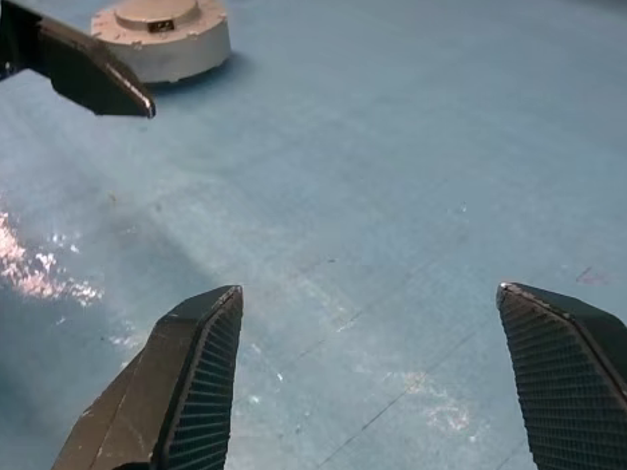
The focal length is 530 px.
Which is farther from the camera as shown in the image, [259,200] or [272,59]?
[272,59]

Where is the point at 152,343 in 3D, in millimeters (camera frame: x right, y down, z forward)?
(-23, 16, 76)

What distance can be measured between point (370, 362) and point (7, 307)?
0.172m

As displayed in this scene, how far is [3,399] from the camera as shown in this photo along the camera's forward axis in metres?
0.211

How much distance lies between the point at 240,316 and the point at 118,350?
148 mm

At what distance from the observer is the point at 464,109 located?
373 mm

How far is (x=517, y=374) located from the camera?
0.096 metres

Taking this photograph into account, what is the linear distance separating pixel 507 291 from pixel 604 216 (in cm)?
21.8

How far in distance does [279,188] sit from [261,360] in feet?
0.398

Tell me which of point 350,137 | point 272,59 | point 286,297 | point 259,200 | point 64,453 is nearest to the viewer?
point 64,453

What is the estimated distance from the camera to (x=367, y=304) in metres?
0.241

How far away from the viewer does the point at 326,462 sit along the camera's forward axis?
0.187 m

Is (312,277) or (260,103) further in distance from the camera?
(260,103)

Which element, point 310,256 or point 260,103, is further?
point 260,103

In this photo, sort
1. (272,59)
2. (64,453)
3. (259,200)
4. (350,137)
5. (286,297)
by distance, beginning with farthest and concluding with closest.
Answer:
(272,59) > (350,137) > (259,200) > (286,297) > (64,453)

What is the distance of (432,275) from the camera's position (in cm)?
25.4

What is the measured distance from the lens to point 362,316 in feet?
0.776

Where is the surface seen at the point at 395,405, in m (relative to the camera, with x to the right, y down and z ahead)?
(0.032, 0.066, 0.203)

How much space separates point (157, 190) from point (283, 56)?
0.193m

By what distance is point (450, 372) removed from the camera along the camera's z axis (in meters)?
0.212

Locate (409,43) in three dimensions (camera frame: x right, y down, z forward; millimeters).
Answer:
(83, -165, 457)

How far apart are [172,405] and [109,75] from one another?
0.528ft

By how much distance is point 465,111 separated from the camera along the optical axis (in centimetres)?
37.0
